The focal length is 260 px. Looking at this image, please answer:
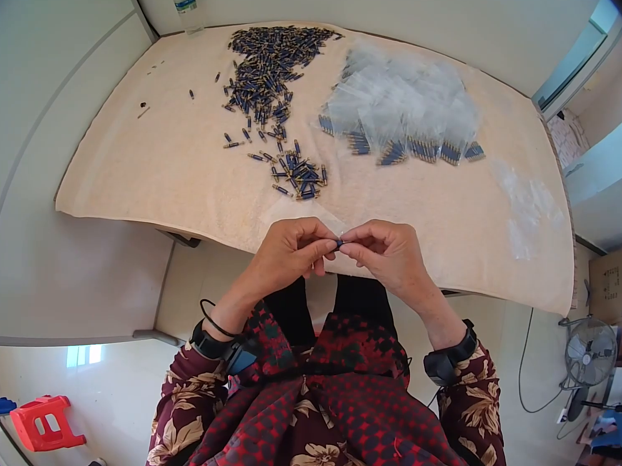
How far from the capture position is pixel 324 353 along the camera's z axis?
43.9 centimetres

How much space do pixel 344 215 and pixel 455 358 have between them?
0.909 feet

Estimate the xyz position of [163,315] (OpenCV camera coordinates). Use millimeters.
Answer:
(-747, 413, 1096)

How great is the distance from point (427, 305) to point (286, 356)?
30.5 centimetres

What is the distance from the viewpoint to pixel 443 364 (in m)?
0.265

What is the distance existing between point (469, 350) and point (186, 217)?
48.9 centimetres

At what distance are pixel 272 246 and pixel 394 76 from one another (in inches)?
17.38

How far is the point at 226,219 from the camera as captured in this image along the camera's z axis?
39.6 cm

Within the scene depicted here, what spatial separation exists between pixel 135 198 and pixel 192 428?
0.415m

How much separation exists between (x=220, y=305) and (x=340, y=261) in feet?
0.608

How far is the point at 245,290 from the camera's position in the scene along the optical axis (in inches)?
10.83

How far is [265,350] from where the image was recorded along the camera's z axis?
489 millimetres

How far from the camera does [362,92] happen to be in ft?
1.442

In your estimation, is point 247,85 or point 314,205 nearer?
point 314,205

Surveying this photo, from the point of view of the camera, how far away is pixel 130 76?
1.767 ft

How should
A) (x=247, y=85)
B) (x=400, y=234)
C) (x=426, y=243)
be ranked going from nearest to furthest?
1. (x=400, y=234)
2. (x=426, y=243)
3. (x=247, y=85)

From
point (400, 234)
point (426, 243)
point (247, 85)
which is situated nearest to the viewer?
point (400, 234)

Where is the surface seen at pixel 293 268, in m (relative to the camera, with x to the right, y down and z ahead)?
(-0.020, 0.040, 0.281)

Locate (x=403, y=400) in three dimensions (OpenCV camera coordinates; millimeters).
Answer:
(126, 219, 268)

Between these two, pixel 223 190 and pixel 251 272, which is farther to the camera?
pixel 223 190

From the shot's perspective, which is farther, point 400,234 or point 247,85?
point 247,85

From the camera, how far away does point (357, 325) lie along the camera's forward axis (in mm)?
532

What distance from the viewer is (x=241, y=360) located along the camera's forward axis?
0.982ft
